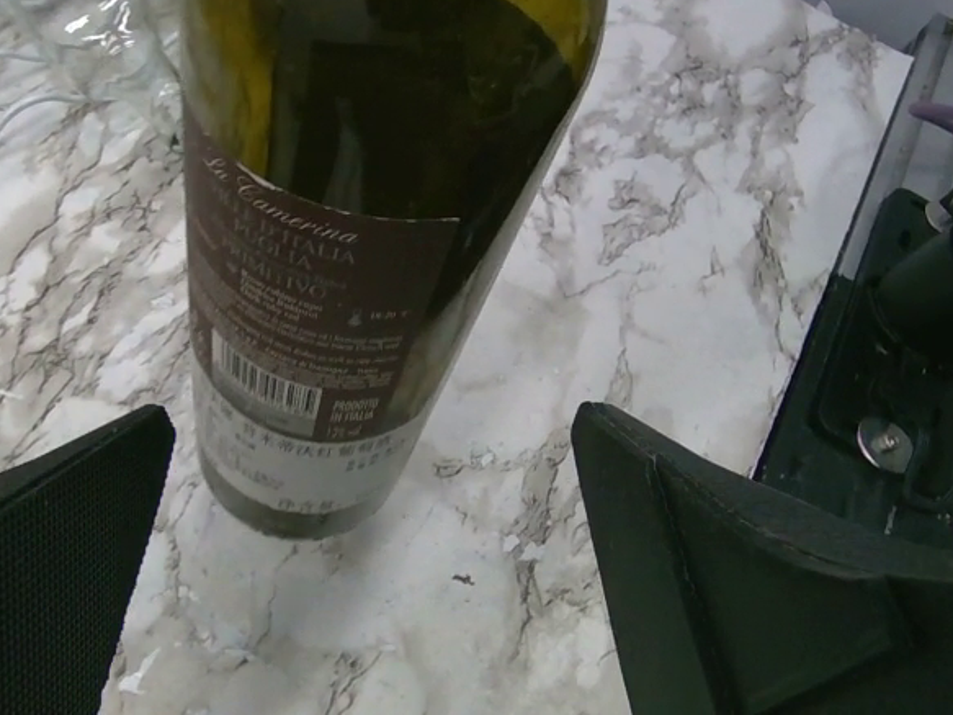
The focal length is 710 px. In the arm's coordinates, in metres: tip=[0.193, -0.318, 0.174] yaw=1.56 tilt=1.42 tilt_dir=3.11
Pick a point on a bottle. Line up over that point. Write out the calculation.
Bottle: pixel (391, 44)
Where the gripper would land: (332, 546)
Offset right in the picture ≈ -0.006 m, ignoring height (the point only appears right of the landing spot because of the viewpoint)
Offset up in the picture ≈ 0.023 m
Picture right, in the arm's axes = (cos(yaw), sin(yaw)) = (cos(1.56), sin(1.56)) = (0.011, 1.000)
Picture up, in the arm's axes = (-sin(yaw), cos(yaw)) = (-1.000, 0.011)
Move = offset right * picture right + offset up * picture up = -0.006 * (0.011, 1.000) + 0.023 * (-1.000, 0.011) = (-0.023, -0.006) m
Goal = tip + move = (0.193, -0.318) + (-0.023, -0.006) = (0.170, -0.324) m
Length of the move = sqrt((-0.023)^2 + (-0.006)^2) = 0.024 m
Already lined up (within 0.02 m)? 0.024 >= 0.02, so no
